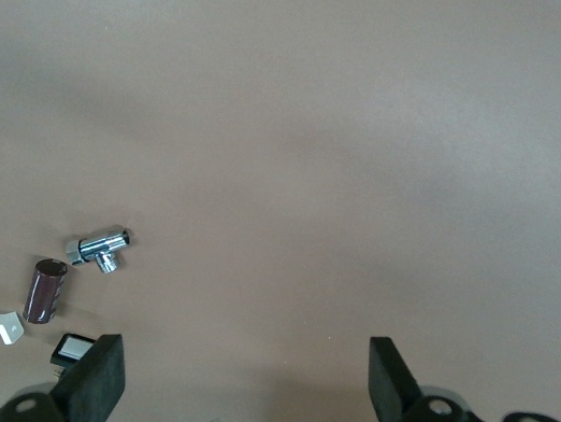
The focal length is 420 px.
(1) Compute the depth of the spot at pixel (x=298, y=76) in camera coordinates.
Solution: Around 379 mm
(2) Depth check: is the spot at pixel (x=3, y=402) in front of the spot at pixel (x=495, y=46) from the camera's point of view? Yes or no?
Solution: No
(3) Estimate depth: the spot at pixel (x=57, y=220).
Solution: Around 410 mm
